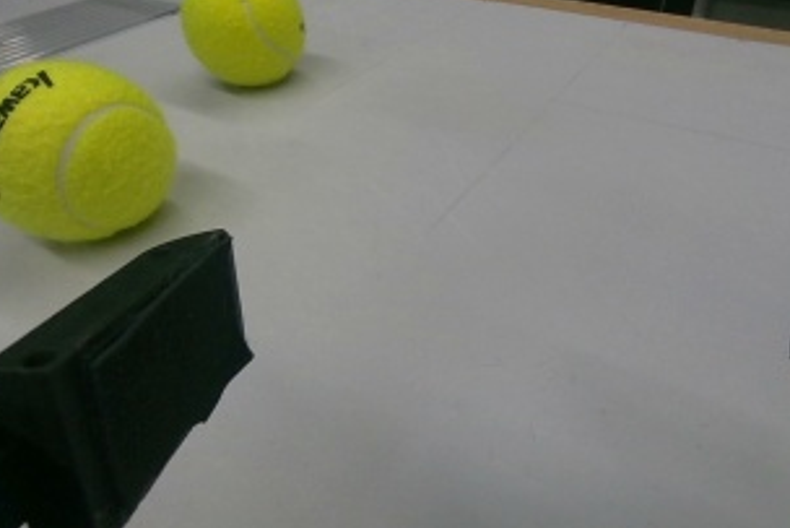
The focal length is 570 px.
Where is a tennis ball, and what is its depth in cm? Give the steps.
Pixel: (66, 146)
Edges: (67, 61), (67, 240)
Apparent size = 240 - 61 = 179 px
Physical size: about 6.2 cm
Distance = focal length * physical size / apparent size = 570 * 6.2 / 179 = 19.7 cm
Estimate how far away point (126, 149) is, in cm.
19.6
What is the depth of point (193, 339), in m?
0.075
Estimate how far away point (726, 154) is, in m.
0.267
